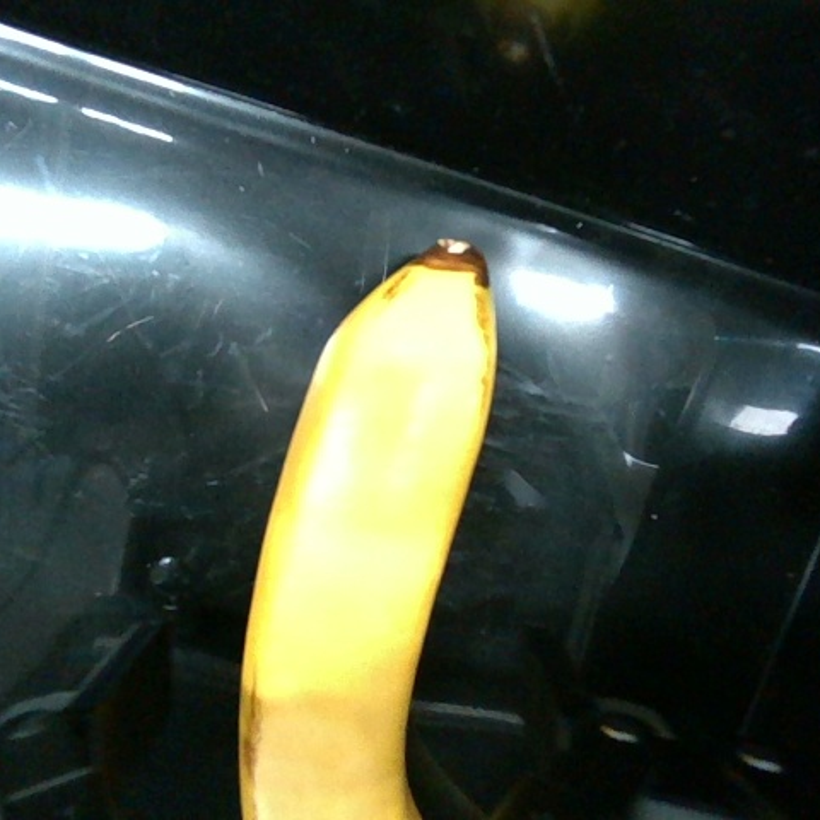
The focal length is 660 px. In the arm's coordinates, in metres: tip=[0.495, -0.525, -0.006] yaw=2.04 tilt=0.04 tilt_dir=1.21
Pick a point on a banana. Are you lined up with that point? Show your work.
Banana: pixel (368, 513)
Spot straight below the gripper: (344, 667)
Error right in the picture ≈ 0.007 m
Error up in the picture ≈ 0.050 m
Picture right, in the arm's axes = (cos(yaw), sin(yaw)) = (cos(2.04), sin(2.04)) = (-0.452, 0.892)
Picture up, in the arm's axes = (-sin(yaw), cos(yaw)) = (-0.892, -0.452)
Move = error right × picture right + error up × picture up = 0.007 × (-0.452, 0.892) + 0.050 × (-0.892, -0.452) = (-0.048, -0.016) m
Target = tip + move = (0.495, -0.525) + (-0.048, -0.016) = (0.447, -0.541) m
Distance to move = √((-0.048)² + (-0.016)²) = 0.051 m
Lined up (within 0.02 m)? 0.051 ≥ 0.02, so no
